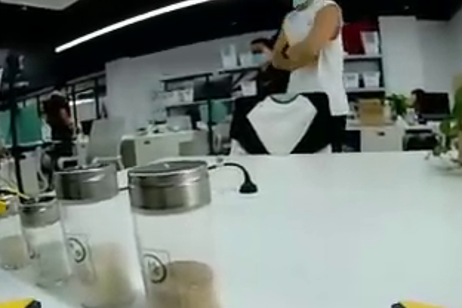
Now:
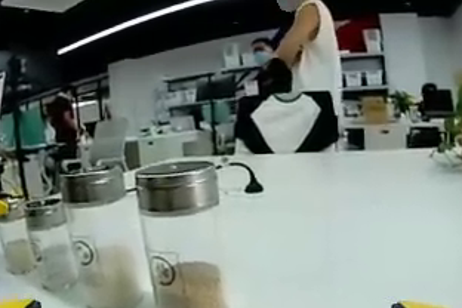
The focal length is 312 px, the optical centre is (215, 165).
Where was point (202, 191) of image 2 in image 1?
[194, 190]
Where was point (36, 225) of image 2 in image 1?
[30, 222]
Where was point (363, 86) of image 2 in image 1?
[360, 88]
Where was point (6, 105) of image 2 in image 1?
[3, 102]
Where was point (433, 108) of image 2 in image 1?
[429, 111]
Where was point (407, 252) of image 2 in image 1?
[400, 254]
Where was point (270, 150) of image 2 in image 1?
[265, 150]
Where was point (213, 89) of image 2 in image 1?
[211, 89]
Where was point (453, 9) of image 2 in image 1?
[452, 13]
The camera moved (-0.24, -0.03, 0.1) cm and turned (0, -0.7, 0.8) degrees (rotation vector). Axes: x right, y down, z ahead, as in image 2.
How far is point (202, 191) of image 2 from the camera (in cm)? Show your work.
Match in image 1: (194, 190)
Lens distortion: small
Without the rotation = (194, 190) rotated by (0, 0.7, -0.8) degrees = (198, 190)
Parallax in x = 198 − 202 = -4 px, too small to triangulate
Estimated depth ≈ 19.2 cm
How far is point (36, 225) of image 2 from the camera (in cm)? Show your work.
Match in image 1: (30, 222)
Lens distortion: too large to triangulate
Estimated depth ≈ 26.8 cm
